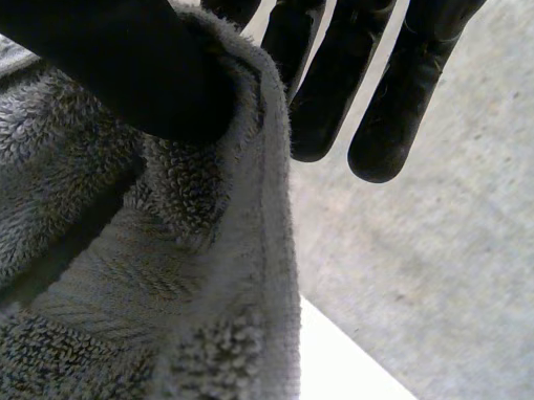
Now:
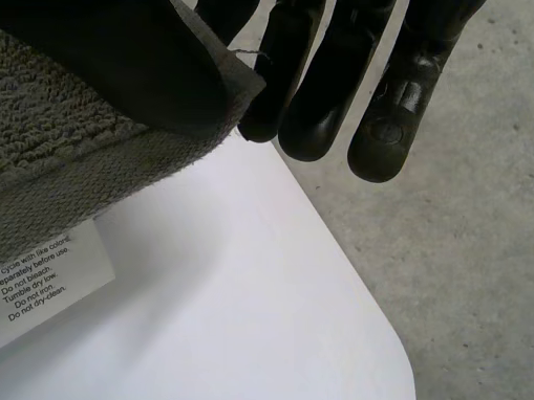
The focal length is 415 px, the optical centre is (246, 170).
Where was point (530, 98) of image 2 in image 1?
[489, 228]
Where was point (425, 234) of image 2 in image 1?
[453, 348]
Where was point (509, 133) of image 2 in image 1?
[484, 256]
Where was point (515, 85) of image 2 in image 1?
[474, 221]
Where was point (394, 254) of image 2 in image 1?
[436, 371]
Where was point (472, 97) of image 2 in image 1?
[447, 236]
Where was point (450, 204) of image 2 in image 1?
[463, 320]
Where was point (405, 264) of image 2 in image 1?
[447, 378]
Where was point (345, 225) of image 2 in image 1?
[388, 356]
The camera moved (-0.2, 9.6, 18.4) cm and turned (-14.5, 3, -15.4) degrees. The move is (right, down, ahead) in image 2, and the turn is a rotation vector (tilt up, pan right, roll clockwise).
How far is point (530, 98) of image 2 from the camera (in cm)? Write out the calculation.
Same point in image 1: (489, 228)
Lens distortion: small
Corrected for the turn = (489, 228) rotated by (14.5, -3, 15.4) degrees = (447, 180)
Shift in x = 447 - 530 = -83 px
Pixels from centre = 447 - 246 = 201 px
Depth = (focal length * move right - pixels from centre * move ahead) / shift = (415 * (-0.2) - 201 * 18.4) / (-83) = (-83 - 3698.4) / (-83) = -3781.4 / (-83) = 45.6 cm
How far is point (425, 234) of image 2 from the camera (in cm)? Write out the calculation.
Same point in image 1: (453, 348)
Lens distortion: small
Corrected for the turn = (453, 348) rotated by (14.5, -3, 15.4) degrees = (376, 272)
Shift in x = 376 - 425 = -49 px
Pixels from centre = 376 - 246 = 130 px
Depth = (focal length * move right - pixels from centre * move ahead) / shift = (415 * (-0.2) - 130 * 18.4) / (-49) = (-83 - 2392) / (-49) = -2475 / (-49) = 50.5 cm
